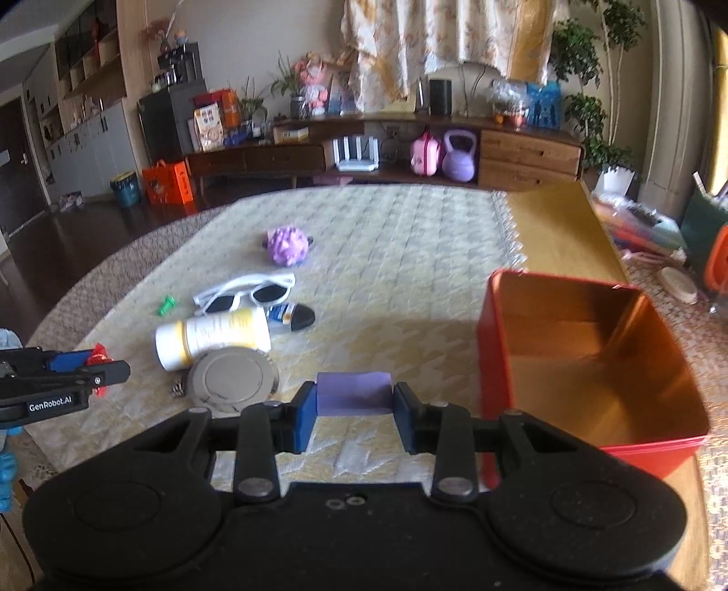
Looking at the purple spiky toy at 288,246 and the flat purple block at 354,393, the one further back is the purple spiky toy.
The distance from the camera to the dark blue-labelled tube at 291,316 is 33.7 centimetres.
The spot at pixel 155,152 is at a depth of 217.8 centimetres.
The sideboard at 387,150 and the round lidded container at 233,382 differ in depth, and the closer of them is the round lidded container.
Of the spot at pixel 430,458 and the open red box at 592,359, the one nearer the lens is the spot at pixel 430,458.
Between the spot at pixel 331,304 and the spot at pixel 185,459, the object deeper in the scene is the spot at pixel 331,304.
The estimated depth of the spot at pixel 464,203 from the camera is 56.8 centimetres.
